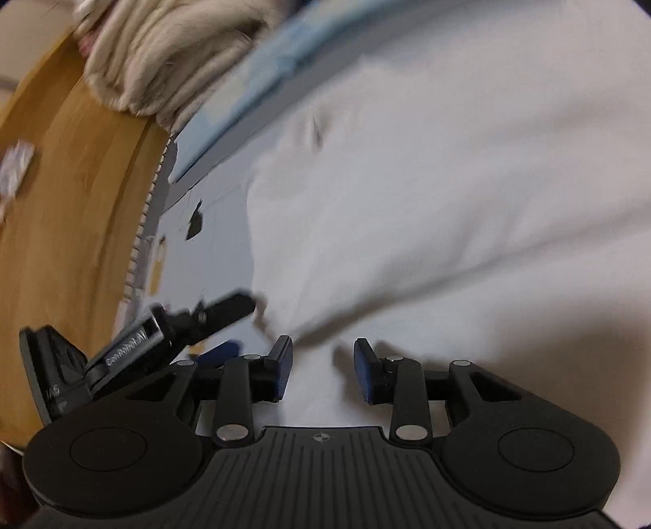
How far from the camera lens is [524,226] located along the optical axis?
120mm

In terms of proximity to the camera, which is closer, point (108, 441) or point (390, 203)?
point (108, 441)

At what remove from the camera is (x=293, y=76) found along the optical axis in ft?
1.141

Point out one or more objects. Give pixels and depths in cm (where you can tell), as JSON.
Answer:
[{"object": "wooden floor", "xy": [61, 203]}, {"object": "white garment", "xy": [447, 183], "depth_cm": 15.7}]

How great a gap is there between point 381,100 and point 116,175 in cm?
80.4

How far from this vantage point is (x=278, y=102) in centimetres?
35.2

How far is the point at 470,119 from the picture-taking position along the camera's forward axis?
15.1 centimetres

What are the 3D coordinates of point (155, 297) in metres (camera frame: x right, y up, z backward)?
(-0.323, -0.047, -0.524)

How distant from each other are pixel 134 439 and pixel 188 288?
0.382 m

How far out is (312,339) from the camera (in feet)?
0.660

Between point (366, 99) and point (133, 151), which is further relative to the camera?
point (133, 151)

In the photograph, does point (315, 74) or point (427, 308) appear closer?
point (427, 308)

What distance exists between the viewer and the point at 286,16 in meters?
0.398

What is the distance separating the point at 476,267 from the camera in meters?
0.135

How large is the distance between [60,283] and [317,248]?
2.445 ft

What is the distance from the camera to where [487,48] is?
147 millimetres

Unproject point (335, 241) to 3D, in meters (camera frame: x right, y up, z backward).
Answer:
(0.009, 0.022, -0.210)

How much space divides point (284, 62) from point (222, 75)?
0.292 meters
